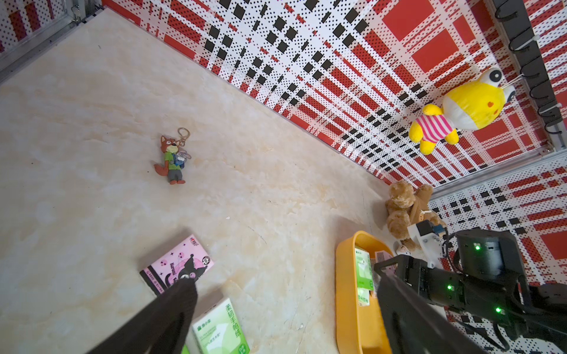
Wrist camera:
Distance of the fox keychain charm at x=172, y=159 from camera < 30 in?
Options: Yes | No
Yes
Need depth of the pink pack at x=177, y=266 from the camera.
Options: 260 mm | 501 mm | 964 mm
260 mm
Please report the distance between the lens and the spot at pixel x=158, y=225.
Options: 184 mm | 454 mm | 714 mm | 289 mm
289 mm
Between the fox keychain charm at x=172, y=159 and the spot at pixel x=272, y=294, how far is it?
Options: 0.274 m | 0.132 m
0.274 m
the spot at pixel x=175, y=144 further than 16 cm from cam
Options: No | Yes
Yes
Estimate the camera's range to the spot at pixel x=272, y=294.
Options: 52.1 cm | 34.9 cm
34.9 cm
